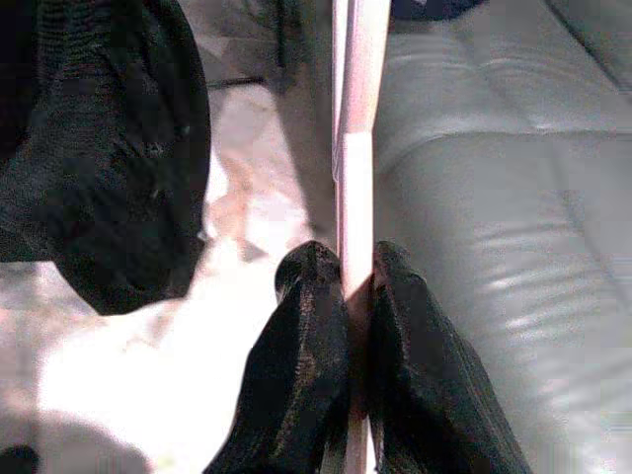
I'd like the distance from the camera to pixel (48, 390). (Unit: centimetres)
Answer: About 66.3 cm.
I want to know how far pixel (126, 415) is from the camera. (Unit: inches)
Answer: About 26.4 in.
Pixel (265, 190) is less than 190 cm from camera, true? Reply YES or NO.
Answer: YES.
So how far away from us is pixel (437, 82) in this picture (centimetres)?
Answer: About 58.1 cm.
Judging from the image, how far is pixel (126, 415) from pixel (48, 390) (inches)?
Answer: About 5.4 in.
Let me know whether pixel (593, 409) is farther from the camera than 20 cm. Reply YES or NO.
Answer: YES.
